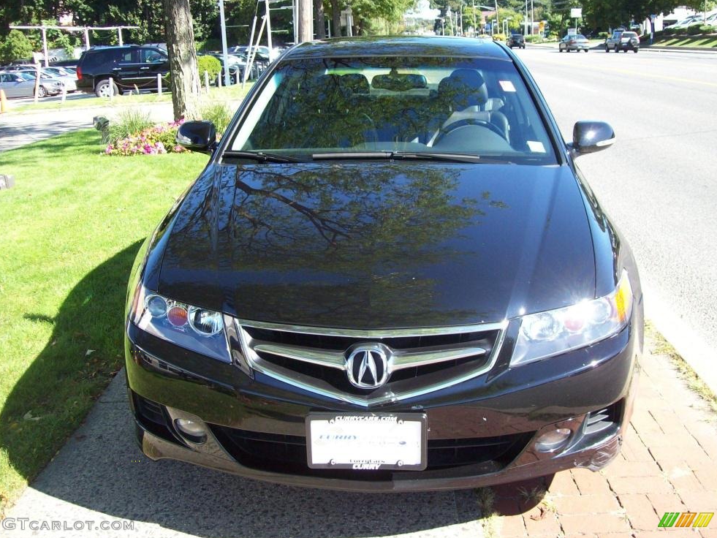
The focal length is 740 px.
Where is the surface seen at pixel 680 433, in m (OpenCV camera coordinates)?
(1.41, 0.72, 3.25)

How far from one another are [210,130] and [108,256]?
222 cm

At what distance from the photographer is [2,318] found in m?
4.73

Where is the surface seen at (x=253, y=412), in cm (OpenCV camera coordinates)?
(-34, 47, 241)

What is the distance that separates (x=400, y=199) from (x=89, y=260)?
144 inches

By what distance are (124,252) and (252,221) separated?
3.45 meters

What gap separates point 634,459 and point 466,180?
1.37m

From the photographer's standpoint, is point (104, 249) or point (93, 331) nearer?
point (93, 331)

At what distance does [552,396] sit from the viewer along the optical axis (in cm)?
238

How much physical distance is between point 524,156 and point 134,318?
6.60 feet

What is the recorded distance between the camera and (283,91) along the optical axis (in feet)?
13.9

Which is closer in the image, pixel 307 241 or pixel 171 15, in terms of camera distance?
pixel 307 241

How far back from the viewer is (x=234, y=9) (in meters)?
66.1

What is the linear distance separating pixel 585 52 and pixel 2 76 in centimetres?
4054

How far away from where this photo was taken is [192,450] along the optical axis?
2.57 metres

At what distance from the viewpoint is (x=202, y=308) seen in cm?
250

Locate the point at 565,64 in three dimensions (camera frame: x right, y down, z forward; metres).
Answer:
(9.94, -9.81, 35.57)

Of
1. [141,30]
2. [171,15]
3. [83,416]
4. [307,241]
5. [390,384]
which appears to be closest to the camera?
[390,384]

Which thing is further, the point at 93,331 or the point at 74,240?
the point at 74,240

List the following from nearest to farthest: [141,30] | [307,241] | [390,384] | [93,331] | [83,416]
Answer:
[390,384], [307,241], [83,416], [93,331], [141,30]

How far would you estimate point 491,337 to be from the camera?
7.77 feet

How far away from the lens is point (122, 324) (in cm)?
461

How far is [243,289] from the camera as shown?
8.28 ft
